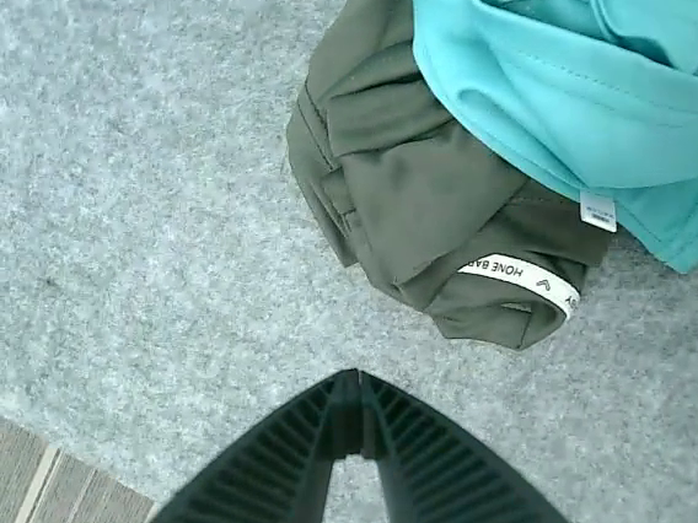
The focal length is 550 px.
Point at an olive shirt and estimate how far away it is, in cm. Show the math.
Position in the image: (406, 194)
Edge pixels: (313, 54), (547, 335)
Span in pixels = √((547 - 313)² + (335 - 54)²) = 366 px
Physical span ≈ 14.5 cm
Distance from the camera = focal length × physical span / span in pixels = 550 × 14.5 / 366 = 21.8 cm
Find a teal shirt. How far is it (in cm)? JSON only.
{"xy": [590, 82], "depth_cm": 16.5}
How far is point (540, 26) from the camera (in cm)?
15.5
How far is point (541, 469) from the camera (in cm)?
25.1
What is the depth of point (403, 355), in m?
0.25
